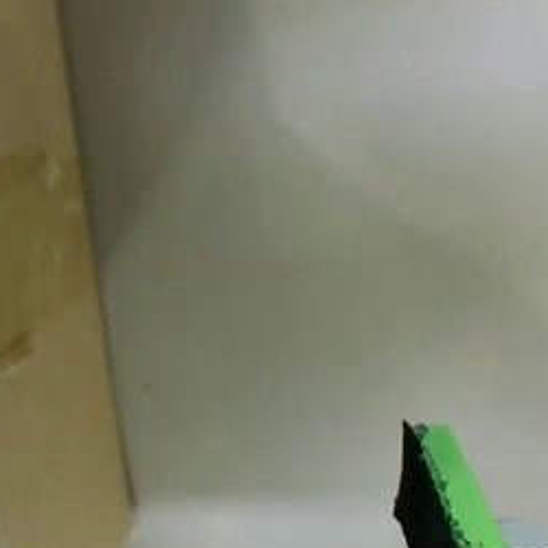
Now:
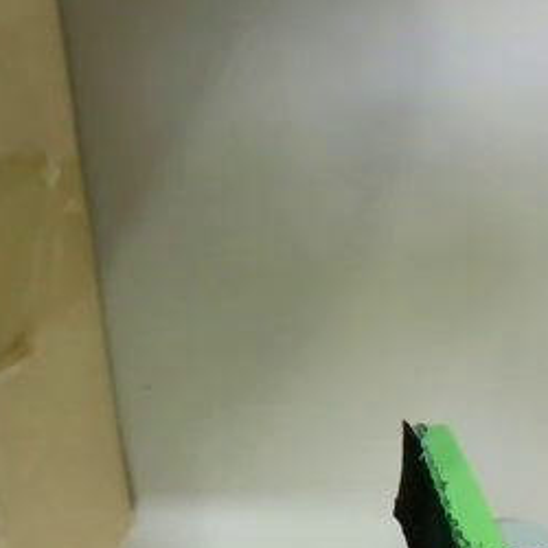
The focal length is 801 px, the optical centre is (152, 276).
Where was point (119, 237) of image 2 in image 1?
[119, 238]
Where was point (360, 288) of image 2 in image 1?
[360, 288]
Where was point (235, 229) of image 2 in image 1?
[235, 229]
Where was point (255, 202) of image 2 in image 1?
[255, 203]
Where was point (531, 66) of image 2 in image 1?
[532, 67]
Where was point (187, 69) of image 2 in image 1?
[187, 69]
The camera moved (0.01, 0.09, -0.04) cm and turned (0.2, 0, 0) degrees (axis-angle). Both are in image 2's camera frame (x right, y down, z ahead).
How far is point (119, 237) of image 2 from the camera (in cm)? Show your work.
In image 1: (119, 238)
Lens distortion: small
With the camera's turn undone = (119, 238) rotated by (-0.2, 0, 0) degrees = (119, 241)
Shift in y = 241 - 237 = 4 px, too small to triangulate
Estimated depth ≈ 28.8 cm
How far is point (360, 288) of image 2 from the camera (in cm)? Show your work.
In image 1: (360, 288)
Lens distortion: small
With the camera's turn undone = (360, 288) rotated by (-0.2, 0, 0) degrees = (360, 291)
Shift in y = 291 - 288 = 3 px, too small to triangulate
Estimated depth ≈ 26.4 cm
